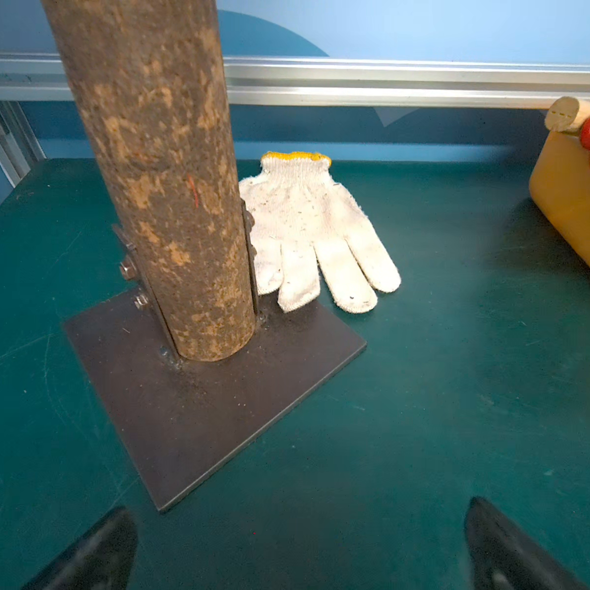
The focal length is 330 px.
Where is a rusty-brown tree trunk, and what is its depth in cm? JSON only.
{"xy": [140, 50], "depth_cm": 9.2}
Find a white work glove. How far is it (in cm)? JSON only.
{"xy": [310, 222], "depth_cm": 27.8}
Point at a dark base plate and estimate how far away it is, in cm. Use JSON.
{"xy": [190, 410], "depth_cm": 17.4}
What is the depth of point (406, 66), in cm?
30.0
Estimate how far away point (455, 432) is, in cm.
17.4
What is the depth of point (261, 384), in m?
0.185
